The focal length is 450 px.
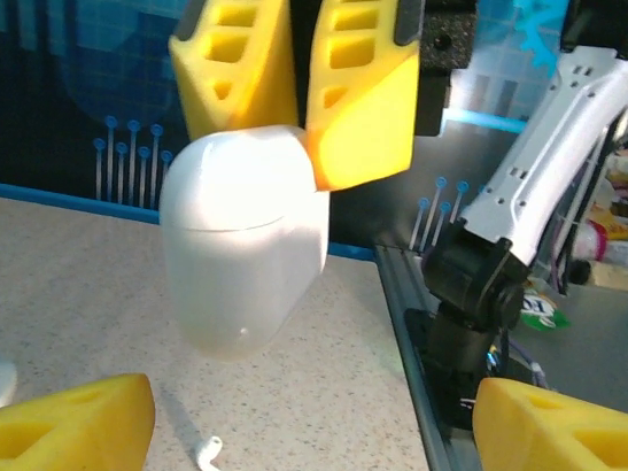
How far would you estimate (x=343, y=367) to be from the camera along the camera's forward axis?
0.447 metres

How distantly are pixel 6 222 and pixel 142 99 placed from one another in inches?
10.40

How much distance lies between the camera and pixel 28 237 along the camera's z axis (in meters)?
0.571

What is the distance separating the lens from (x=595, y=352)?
0.566m

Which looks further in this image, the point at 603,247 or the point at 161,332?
the point at 603,247

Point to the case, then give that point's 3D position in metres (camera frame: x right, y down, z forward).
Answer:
(240, 245), at (-0.012, 0.002, 0.073)

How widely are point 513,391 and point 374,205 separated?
675 millimetres

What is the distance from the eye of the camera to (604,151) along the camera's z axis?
66.5 centimetres

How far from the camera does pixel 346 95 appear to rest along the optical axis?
0.322ft

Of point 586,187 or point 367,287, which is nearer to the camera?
point 367,287

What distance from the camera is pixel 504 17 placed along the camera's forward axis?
64.2 cm

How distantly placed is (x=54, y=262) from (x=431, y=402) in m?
0.453

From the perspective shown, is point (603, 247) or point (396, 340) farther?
point (603, 247)

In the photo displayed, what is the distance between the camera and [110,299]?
47.9 cm

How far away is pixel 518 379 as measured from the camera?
471 millimetres

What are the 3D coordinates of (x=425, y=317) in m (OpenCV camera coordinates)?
(0.137, 0.101, 0.552)

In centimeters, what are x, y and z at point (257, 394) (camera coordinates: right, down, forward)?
(-4.9, 13.9, 39.0)

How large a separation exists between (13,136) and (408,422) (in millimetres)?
733
